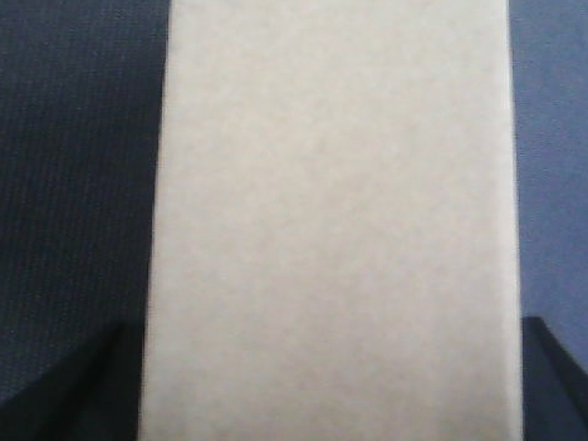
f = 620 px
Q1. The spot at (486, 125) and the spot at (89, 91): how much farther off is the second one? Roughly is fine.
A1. The spot at (89, 91) sits 5 inches further back.

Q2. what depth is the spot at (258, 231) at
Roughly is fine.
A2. Roughly 3 inches.

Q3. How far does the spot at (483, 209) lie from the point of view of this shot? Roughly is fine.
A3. The spot at (483, 209) sits about 3 inches away.

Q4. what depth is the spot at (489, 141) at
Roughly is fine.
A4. That's 3 inches.

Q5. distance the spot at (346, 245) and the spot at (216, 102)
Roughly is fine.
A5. roughly 1 inch

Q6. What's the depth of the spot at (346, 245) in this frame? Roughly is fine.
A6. About 3 inches from the camera.

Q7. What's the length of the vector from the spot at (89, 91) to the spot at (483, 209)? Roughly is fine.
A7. 6 inches

